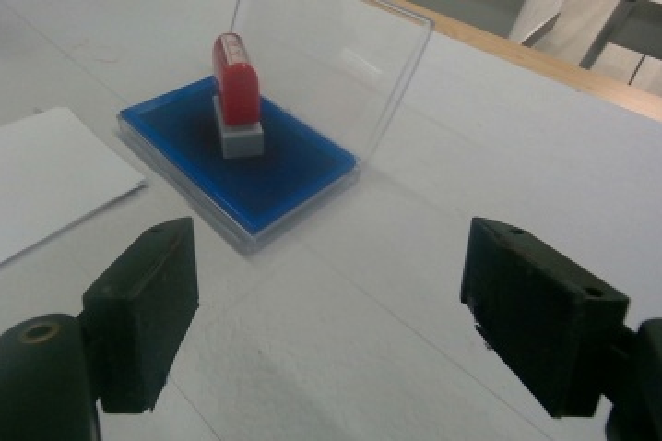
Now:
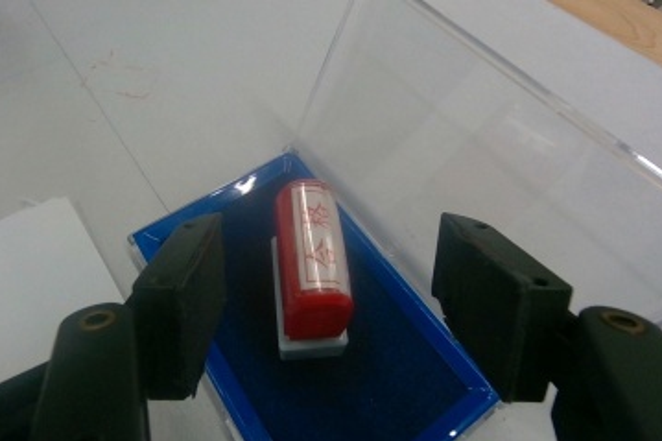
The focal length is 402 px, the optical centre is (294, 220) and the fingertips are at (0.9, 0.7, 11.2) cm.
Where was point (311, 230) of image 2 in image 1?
[232, 48]
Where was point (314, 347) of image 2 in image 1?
[243, 135]
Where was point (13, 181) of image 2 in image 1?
[22, 104]
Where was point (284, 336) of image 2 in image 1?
[224, 127]
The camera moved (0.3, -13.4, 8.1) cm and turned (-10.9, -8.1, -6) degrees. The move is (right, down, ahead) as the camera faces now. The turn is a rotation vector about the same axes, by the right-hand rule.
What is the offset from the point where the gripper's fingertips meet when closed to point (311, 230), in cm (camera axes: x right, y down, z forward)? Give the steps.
Match in image 1: (232, 48)
Lens distortion: small
Without the rotation = (232, 48) rotated by (10.9, 8.1, 6) degrees = (310, -53)
Shift in y = -53 - 230 = -283 px
Pixels from centre = -53 - 220 = -273 px
Depth = (focal length * move down - pixels from centre * move ahead) / shift = (402 * (-13.4) - (-273) * 8.1) / (-283) = (-5386.8 - (-2211.3)) / (-283) = -3175.5 / (-283) = 11.2 cm
Right of the camera = (x - centre x) * depth / focal length = (311 - 294) * 11.2 / 402 = 0.5 cm
Down from the camera = (y - centre y) * depth / focal length = (230 - 220) * 11.2 / 402 = 0.3 cm
From the fingertips = (right, down, depth) - fingertips = (0.5, 0.3, 11.2) - (0.9, 0.7, 11.2) = (-0.4, -0.4, 0.0) cm
Between the fingers? yes
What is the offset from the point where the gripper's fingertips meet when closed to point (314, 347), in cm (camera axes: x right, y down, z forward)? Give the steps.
Match in image 1: (243, 135)
Lens distortion: small
Without the rotation = (243, 135) rotated by (10.9, 8.1, 6) degrees = (313, 49)
Shift in y = 49 - 347 = -298 px
Pixels from centre = 49 - 220 = -171 px
Depth = (focal length * move down - pixels from centre * move ahead) / shift = (402 * (-13.4) - (-171) * 8.1) / (-298) = (-5386.8 - (-1385.1)) / (-298) = -4001.7 / (-298) = 13.4 cm
Right of the camera = (x - centre x) * depth / focal length = (314 - 294) * 13.4 / 402 = 0.7 cm
Down from the camera = (y - centre y) * depth / focal length = (347 - 220) * 13.4 / 402 = 4.2 cm
From the fingertips = (right, down, depth) - fingertips = (0.7, 4.2, 13.4) - (0.9, 0.7, 11.2) = (-0.2, 3.5, 2.2) cm
Between the fingers? no
